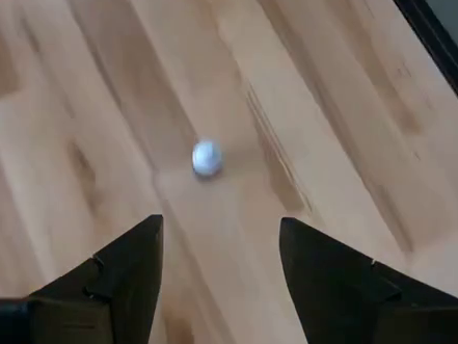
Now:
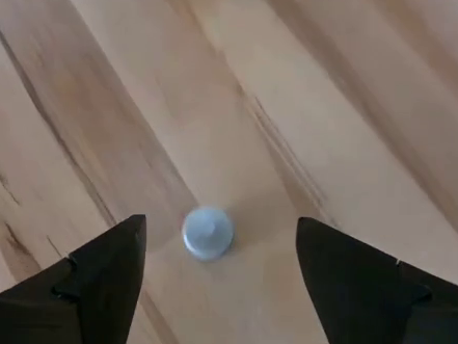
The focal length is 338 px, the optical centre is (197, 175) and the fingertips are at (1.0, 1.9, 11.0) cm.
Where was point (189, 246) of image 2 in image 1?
[195, 164]
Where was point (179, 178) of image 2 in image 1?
[190, 126]
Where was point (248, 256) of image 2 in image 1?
[232, 184]
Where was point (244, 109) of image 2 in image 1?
[239, 90]
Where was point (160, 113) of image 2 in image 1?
[182, 82]
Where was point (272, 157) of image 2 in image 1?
[255, 123]
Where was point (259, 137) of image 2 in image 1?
[248, 110]
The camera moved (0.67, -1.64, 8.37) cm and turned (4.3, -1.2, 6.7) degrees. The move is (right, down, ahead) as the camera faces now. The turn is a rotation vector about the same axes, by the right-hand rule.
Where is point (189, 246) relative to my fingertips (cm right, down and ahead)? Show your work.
Match in image 1: (195, 164)
Lens distortion: small
Corrected for the turn = (195, 164) rotated by (-4.3, 1.2, -6.7) degrees = (202, 189)
Shift in y = 189 - 246 = -57 px
Pixels from centre = 189 - 175 = 14 px
Depth = (focal length × move down - pixels from centre × move ahead) / shift = (338 × (-1.64) - 14 × 8.37) / (-57) = (-554.32 - 117.18) / (-57) = -671.5 / (-57) = 11.8 cm
Right of the camera = (x - centre x) × depth / focal length = (189 - 197) × 11.8 / 338 = -0.3 cm
Down from the camera = (y - centre y) × depth / focal length = (246 - 175) × 11.8 / 338 = 2.5 cm
From the fingertips = (right, down, depth) - fingertips = (-0.3, 2.5, 11.8) - (1.0, 1.9, 11.0) = (-1.3, 0.6, 0.8) cm
Between the fingers? maybe
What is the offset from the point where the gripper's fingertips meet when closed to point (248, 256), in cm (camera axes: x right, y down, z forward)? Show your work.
Match in image 1: (232, 184)
Lens distortion: small
Corrected for the turn = (232, 184) rotated by (-4.3, 1.2, -6.7) degrees = (242, 205)
Shift in y = 205 - 256 = -51 px
Pixels from centre = 205 - 175 = 30 px
Depth = (focal length × move down - pixels from centre × move ahead) / shift = (338 × (-1.64) - 30 × 8.37) / (-51) = (-554.32 - 251.1) / (-51) = -805.42 / (-51) = 15.8 cm
Right of the camera = (x - centre x) × depth / focal length = (248 - 197) × 15.8 / 338 = 2.4 cm
Down from the camera = (y - centre y) × depth / focal length = (256 - 175) × 15.8 / 338 = 3.8 cm
From the fingertips = (right, down, depth) - fingertips = (2.4, 3.8, 15.8) - (1.0, 1.9, 11.0) = (1.4, 1.9, 4.8) cm
Between the fingers? no
